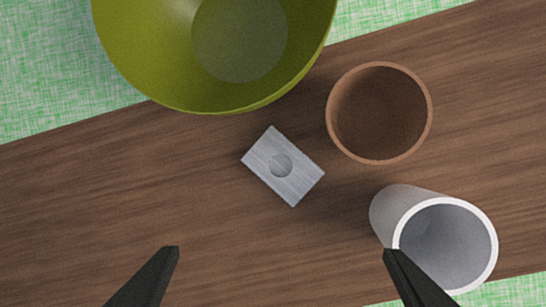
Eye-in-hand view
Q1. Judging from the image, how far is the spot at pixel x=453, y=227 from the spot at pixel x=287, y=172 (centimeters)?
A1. 13.1 cm

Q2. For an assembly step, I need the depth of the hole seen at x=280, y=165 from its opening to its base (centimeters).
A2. 0.7 cm

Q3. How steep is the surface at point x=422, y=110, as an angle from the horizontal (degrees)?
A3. 89 deg

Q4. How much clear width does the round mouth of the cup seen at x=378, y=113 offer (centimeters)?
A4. 6.4 cm

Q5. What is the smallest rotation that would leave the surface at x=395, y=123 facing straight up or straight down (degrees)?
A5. 67 deg

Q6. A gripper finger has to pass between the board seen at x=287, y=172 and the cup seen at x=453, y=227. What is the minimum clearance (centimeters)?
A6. 4.8 cm

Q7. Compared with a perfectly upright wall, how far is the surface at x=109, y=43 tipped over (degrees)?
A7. 2 deg

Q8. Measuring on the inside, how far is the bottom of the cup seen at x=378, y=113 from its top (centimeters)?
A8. 5.5 cm

